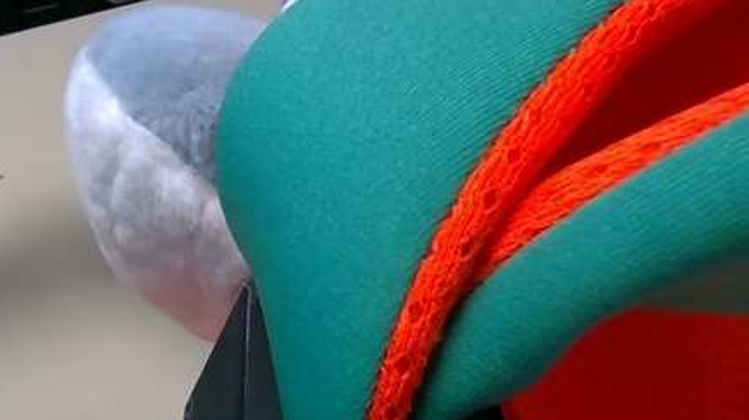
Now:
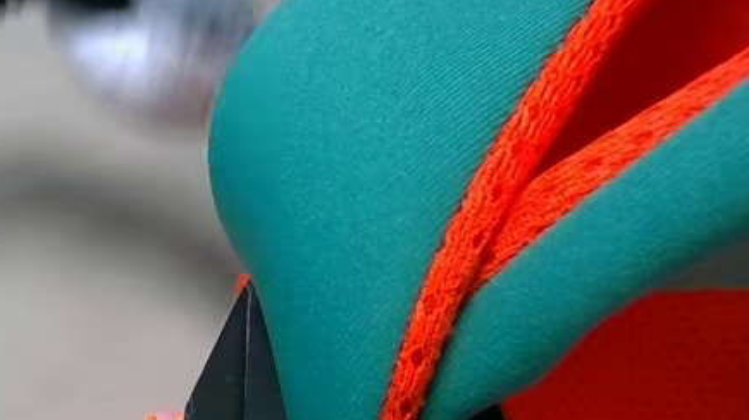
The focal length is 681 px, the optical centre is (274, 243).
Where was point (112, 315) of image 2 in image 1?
[131, 346]
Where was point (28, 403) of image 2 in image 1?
out of view
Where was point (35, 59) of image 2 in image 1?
[61, 105]
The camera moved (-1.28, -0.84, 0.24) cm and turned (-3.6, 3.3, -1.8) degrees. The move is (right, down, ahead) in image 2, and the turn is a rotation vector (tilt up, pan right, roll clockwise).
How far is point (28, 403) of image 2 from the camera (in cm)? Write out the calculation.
Match in image 1: out of view, so can't triangulate
Estimated depth: about 31.2 cm
